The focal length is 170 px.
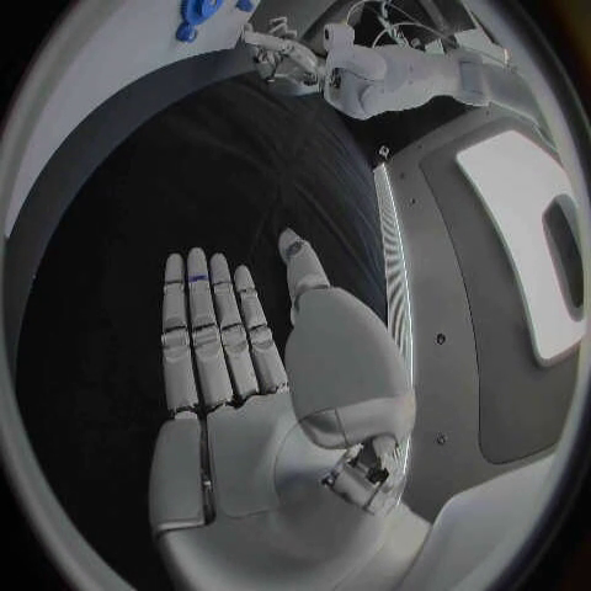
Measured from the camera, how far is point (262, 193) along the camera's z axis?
0.716 meters

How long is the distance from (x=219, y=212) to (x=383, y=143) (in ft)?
10.498

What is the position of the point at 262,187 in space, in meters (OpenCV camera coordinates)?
(-0.131, -0.409, 0.723)

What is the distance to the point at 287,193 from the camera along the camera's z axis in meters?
0.841

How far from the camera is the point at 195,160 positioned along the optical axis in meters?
0.506

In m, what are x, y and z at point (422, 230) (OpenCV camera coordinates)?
(1.558, -0.608, 1.543)

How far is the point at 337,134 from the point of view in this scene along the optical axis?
173.0 cm

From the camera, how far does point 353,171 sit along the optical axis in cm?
180.5

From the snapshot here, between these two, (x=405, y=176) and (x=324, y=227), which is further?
(x=405, y=176)

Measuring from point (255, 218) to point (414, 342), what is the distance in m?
1.695

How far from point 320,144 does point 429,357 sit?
1863 mm

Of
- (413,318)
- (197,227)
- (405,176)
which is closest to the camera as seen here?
(197,227)

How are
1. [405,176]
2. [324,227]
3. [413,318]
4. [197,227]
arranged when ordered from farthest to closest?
[405,176], [413,318], [324,227], [197,227]

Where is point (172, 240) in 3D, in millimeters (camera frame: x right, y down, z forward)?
(-363, -135, 430)

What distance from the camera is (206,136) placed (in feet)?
1.792

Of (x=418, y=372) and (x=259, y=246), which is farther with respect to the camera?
(x=418, y=372)

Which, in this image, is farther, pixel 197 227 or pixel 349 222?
pixel 349 222

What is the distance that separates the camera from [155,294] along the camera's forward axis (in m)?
0.372

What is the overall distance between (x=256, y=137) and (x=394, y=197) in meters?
2.322

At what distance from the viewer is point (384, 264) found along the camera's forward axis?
191.4 cm

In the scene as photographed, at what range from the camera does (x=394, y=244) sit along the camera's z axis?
1900 mm

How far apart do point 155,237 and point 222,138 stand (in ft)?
1.619

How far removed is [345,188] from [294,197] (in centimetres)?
87.1
